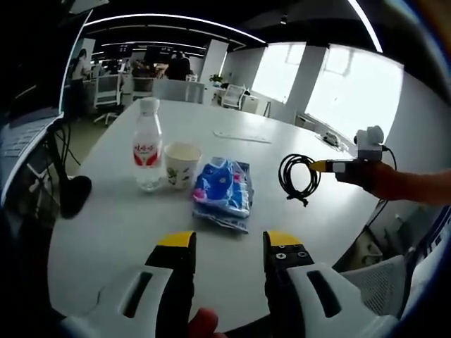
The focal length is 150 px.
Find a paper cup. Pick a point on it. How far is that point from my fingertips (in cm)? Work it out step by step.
Where the fingertips would meet: at (226, 225), depth ≈ 12.4 cm
Paper cup: at (176, 161), depth ≈ 24.6 cm
Ahead = object depth - fingertip depth = 24.6 - 12.4 = 12.2 cm
Right of the fingertips ≈ -9.0 cm
Down from the fingertips ≈ -6.1 cm
Straight-line distance = √(ahead² + right² + down²) = √(12.2² + (-9.0)² + (-6.1)²) = 16.3 cm
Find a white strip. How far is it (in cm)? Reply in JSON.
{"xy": [262, 41], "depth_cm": 355.7}
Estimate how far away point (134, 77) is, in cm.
162.2
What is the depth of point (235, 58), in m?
5.20
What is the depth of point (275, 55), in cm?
336.9
